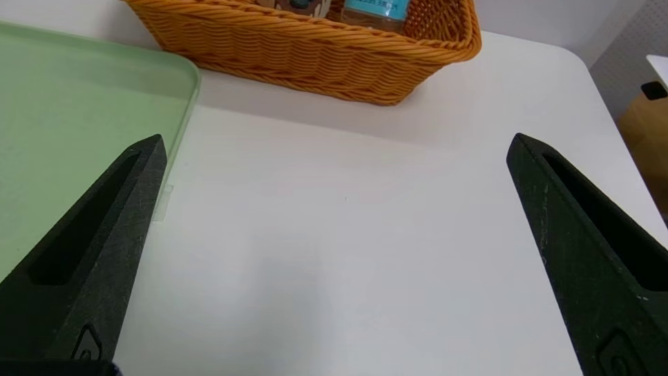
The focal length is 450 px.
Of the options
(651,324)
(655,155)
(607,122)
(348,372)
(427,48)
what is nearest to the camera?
(651,324)

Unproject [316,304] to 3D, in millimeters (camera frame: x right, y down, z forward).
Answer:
(-12, 72, 280)

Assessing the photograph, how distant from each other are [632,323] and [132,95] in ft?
1.165

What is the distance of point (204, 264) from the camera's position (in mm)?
279

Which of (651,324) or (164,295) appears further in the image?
(164,295)

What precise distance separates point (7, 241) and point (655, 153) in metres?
2.068

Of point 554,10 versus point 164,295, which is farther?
point 554,10

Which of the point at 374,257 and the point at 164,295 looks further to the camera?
the point at 374,257

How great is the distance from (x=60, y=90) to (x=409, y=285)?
303 millimetres

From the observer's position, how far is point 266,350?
0.255 m

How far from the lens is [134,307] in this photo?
0.829 ft

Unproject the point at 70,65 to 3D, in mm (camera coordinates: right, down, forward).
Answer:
(-220, -102, 353)

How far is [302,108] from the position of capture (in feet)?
1.268

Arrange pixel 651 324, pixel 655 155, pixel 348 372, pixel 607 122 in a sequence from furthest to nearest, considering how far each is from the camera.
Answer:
pixel 655 155 → pixel 607 122 → pixel 348 372 → pixel 651 324

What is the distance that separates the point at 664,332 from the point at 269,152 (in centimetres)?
29.6

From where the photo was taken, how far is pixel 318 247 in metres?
0.305

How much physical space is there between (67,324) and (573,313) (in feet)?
0.326

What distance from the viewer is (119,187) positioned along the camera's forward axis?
99mm

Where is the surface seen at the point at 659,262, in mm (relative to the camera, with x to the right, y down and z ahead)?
(61, 14, 90)

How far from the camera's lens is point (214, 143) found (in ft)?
1.119

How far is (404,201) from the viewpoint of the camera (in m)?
0.348

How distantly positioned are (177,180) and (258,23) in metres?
0.124

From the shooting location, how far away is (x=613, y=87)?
1.479 m
